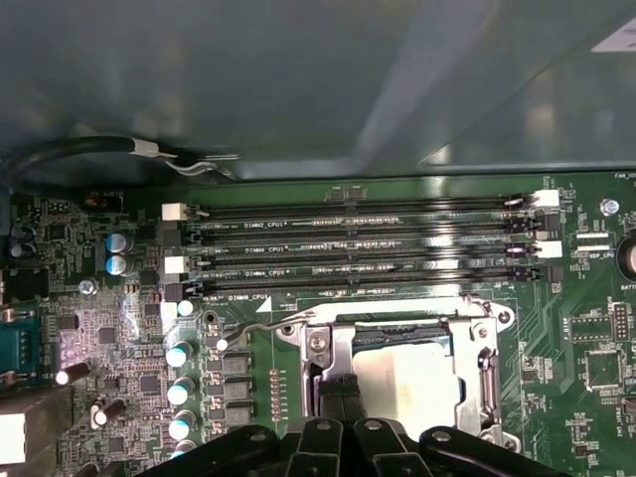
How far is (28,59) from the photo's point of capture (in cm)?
7.2

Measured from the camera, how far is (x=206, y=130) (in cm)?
11.5

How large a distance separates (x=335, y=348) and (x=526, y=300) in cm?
8.7

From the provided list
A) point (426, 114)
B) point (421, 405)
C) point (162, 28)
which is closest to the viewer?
point (162, 28)

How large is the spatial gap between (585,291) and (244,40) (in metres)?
0.179

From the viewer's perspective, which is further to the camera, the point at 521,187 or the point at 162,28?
the point at 521,187

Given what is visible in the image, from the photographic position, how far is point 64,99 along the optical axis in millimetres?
89

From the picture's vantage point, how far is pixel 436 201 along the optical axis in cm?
17.0

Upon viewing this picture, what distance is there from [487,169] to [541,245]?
3.8 centimetres

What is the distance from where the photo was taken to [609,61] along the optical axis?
0.075 m

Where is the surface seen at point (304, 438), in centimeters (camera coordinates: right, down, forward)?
(-0.3, 5.2, 10.4)

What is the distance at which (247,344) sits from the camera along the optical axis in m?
0.164

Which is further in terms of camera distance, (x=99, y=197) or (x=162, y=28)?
(x=99, y=197)

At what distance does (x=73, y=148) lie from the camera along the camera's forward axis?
10.6 centimetres

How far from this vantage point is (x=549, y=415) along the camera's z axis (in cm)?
17.1

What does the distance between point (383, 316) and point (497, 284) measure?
5.3 centimetres

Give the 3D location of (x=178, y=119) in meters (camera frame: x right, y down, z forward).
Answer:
(-0.037, -0.033, 0.106)
